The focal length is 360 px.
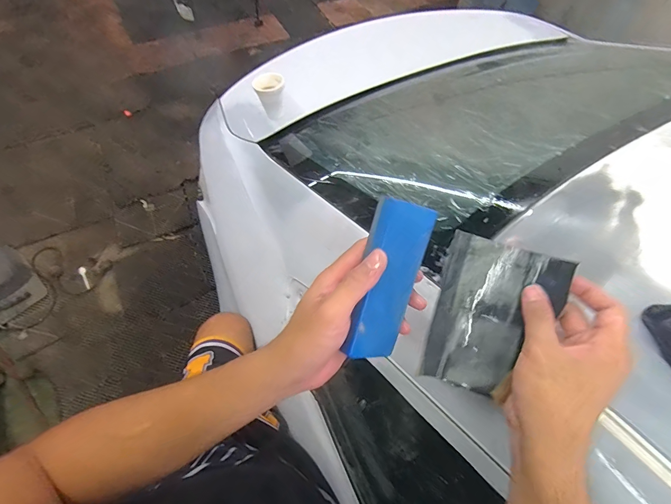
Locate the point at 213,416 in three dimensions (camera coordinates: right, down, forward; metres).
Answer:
(-0.103, 0.139, 0.304)

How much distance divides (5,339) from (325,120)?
1727mm

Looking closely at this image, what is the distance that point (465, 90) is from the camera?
851mm

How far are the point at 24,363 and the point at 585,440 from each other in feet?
6.729

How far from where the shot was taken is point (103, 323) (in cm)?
171.1

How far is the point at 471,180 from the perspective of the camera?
1.917 ft

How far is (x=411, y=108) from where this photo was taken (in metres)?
0.833

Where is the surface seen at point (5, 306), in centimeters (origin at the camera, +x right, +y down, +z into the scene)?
(-150.7, 24.7, 164.6)

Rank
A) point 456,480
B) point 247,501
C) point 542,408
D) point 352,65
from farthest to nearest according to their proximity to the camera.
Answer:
point 352,65 → point 456,480 → point 247,501 → point 542,408

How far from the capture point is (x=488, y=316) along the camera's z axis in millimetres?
334

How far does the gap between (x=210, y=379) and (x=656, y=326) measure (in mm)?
428

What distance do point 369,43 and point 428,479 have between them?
122.1 centimetres

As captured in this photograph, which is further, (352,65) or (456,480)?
(352,65)

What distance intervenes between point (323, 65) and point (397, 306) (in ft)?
3.429

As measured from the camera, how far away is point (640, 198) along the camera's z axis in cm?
48.0

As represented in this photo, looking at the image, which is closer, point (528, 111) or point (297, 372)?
point (297, 372)

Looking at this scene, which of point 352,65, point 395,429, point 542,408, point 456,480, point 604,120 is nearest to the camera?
point 542,408

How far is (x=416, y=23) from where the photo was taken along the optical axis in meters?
1.212

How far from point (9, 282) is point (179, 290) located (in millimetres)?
773

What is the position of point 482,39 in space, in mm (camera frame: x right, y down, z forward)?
(474, -685, 1164)

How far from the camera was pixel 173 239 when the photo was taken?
6.383 ft

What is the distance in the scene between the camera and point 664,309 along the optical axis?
370 mm

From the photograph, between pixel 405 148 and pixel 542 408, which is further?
pixel 405 148
